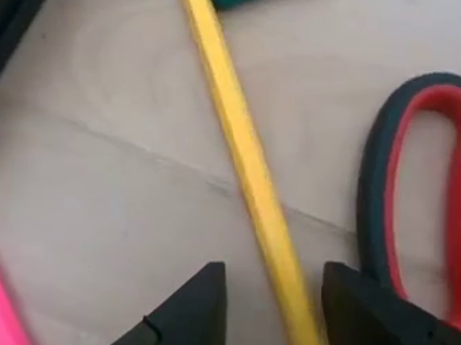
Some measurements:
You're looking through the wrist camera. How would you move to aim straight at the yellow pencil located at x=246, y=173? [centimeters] left 0.7 cm, up 2.4 cm
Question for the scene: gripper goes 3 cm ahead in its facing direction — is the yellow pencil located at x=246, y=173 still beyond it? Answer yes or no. no
